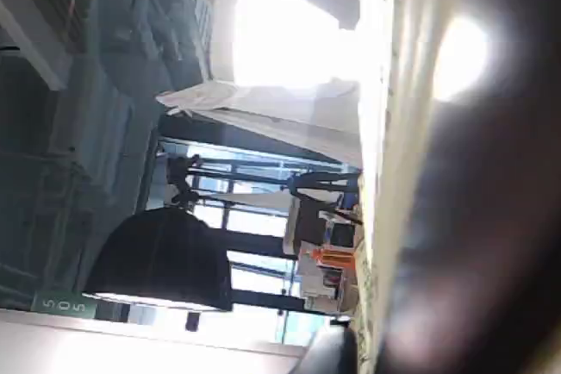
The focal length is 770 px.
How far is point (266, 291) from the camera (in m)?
4.573
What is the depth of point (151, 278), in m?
3.858
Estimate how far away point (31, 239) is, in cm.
508.6
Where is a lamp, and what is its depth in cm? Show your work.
Position in the image: (162, 264)
Edge pixels: (101, 249), (229, 263)
Apparent span = √((229 - 101)² + (263 - 249)²) = 129 px
Real span ≈ 65.0 cm
Distance = focal length × real span / apparent span = 770 × 65.0 / 129 = 388.0 cm
